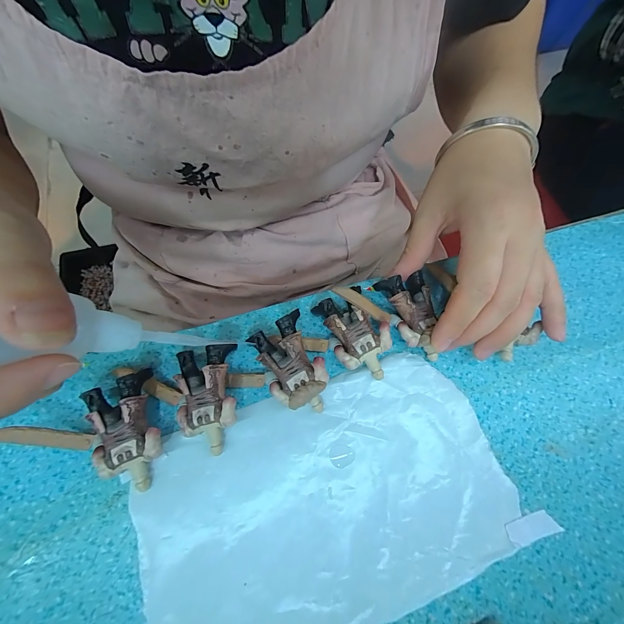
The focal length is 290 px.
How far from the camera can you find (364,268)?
13.52 inches

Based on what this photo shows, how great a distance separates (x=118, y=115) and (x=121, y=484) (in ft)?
0.65

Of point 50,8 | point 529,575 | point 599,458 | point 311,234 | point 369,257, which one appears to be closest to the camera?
point 50,8

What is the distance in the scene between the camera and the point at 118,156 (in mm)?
178

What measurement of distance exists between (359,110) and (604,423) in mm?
250

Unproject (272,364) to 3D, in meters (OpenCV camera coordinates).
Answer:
(-0.023, 0.030, 0.169)

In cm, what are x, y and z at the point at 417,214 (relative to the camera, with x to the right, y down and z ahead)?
(7.1, -6.6, 19.5)

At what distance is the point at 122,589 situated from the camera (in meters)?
0.14

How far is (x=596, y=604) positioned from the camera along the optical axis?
146mm

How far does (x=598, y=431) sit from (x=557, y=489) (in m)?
0.05

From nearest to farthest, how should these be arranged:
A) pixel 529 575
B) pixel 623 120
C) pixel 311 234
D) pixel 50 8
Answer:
1. pixel 50 8
2. pixel 529 575
3. pixel 311 234
4. pixel 623 120

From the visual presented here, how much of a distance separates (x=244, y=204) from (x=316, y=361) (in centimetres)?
15.2

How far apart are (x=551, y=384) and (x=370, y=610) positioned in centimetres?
16.9

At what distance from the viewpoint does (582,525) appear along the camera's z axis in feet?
0.53

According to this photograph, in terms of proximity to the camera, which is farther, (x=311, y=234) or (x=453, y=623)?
(x=311, y=234)

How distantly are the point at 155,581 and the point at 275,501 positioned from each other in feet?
0.21

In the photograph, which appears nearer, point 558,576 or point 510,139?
point 558,576

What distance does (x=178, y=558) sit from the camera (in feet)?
0.48

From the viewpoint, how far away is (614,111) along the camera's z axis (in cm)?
46.4

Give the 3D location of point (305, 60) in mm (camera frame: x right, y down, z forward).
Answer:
(-3, -131, 151)

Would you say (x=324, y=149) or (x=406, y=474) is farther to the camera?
(x=324, y=149)

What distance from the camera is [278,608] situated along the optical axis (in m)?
0.14

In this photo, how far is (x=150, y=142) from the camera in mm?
169
